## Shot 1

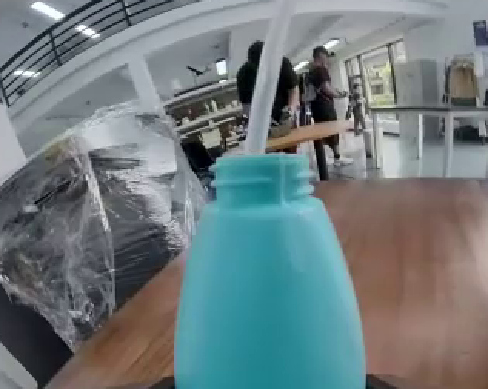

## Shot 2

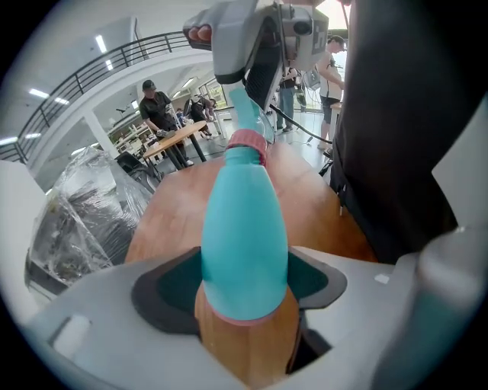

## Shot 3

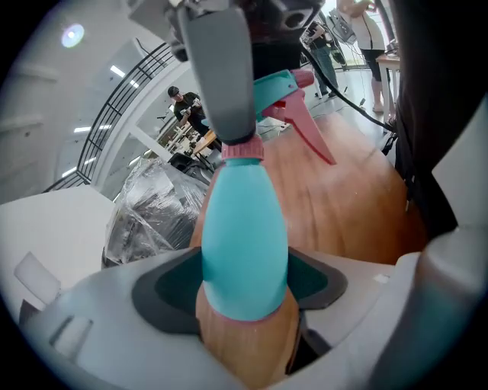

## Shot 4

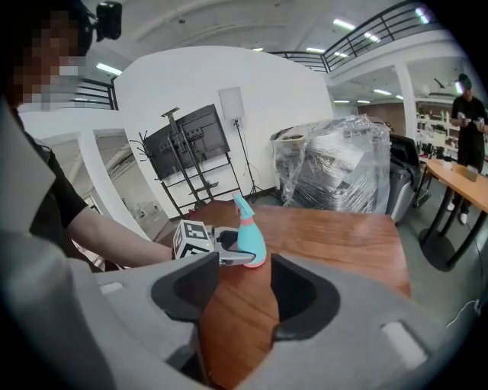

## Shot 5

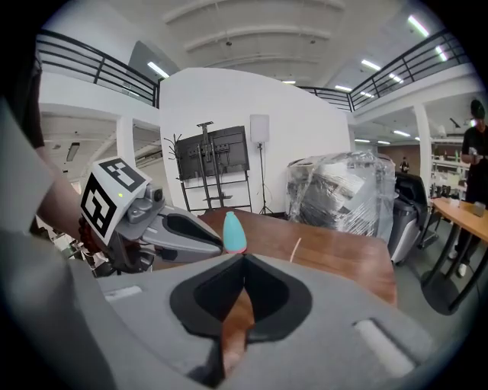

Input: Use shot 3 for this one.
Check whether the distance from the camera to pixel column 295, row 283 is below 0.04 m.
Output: No
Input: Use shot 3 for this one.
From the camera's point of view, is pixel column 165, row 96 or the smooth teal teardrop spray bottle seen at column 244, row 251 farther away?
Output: pixel column 165, row 96
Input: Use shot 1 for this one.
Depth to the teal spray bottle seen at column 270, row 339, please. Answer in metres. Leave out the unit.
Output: 0.048
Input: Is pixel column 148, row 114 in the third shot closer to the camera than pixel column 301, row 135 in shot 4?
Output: No
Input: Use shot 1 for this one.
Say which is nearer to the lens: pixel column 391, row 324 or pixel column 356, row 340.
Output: pixel column 356, row 340
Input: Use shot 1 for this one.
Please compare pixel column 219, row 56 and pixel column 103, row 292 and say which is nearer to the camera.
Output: pixel column 103, row 292
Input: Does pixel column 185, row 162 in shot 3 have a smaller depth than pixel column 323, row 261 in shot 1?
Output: No
